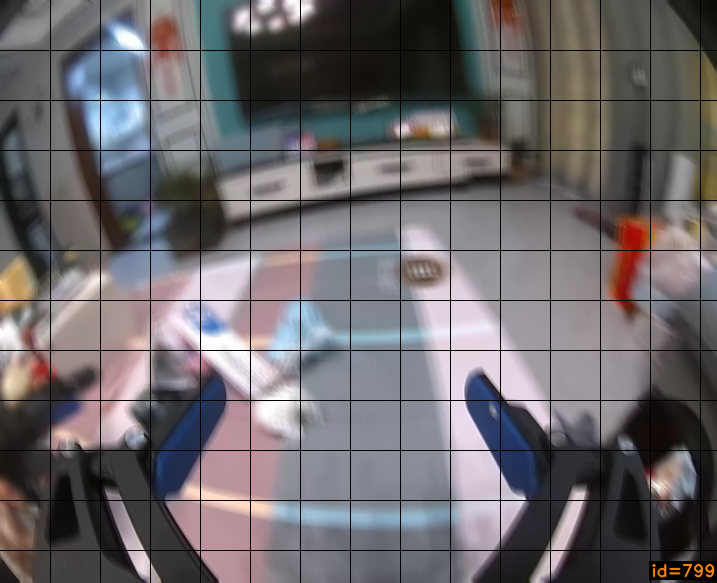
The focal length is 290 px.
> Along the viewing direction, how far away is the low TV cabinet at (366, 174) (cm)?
176.6 cm
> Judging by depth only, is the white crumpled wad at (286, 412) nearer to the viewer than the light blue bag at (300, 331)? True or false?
True
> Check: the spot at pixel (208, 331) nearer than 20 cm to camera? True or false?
False
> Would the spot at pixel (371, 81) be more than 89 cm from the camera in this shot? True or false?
True
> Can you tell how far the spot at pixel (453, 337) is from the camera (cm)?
32.8 cm
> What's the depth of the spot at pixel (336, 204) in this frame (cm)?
192.1 cm
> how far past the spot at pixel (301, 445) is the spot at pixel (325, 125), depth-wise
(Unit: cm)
154.6 cm
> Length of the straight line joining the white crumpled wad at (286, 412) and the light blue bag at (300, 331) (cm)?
9.0 cm
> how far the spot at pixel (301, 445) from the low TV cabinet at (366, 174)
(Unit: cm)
177.3 cm
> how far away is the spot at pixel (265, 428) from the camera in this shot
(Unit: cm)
25.8 cm
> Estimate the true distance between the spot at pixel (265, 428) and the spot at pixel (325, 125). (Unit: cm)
201.1 cm
